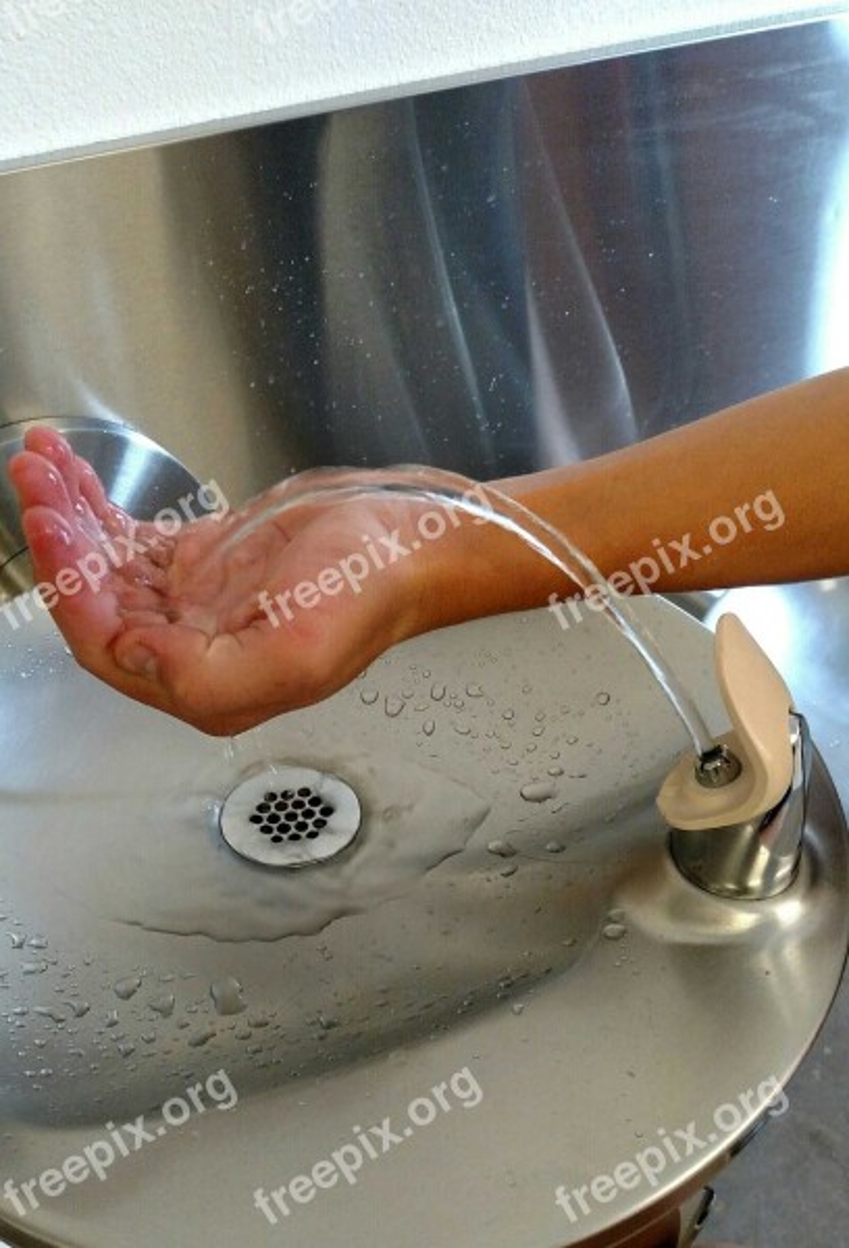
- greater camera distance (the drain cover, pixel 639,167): pixel 639,167
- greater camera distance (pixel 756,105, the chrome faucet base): pixel 756,105
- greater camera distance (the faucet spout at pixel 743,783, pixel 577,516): pixel 577,516
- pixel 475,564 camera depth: 77 centimetres
